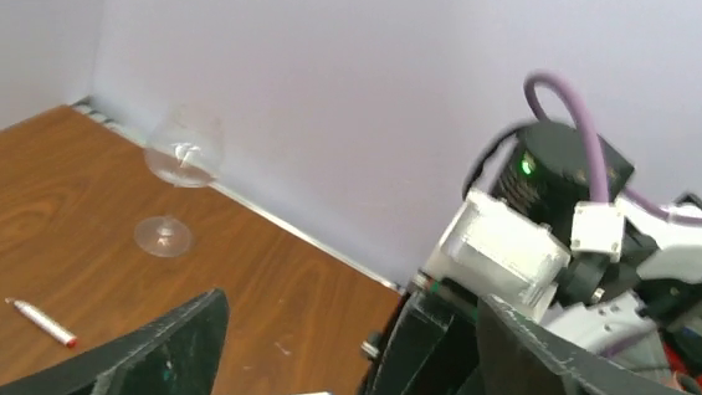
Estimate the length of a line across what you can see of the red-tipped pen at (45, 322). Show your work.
Physical size ≈ 9.1 cm
Edges: (13, 299), (75, 345)
Size in the image = √((75 − 13)² + (345 − 299)²) = 77 px
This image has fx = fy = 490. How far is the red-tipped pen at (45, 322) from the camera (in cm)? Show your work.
Distance = focal length × physical size ÷ size in the image = 490 × 9.1 ÷ 77 = 57.9 cm
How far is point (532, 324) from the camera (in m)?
0.119
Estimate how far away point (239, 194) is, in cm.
90.9
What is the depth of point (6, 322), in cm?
53.4
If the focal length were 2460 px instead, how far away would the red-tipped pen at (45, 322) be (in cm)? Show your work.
Distance = focal length × physical size ÷ size in the image = 2460 × 9.1 ÷ 77 = 290.7 cm
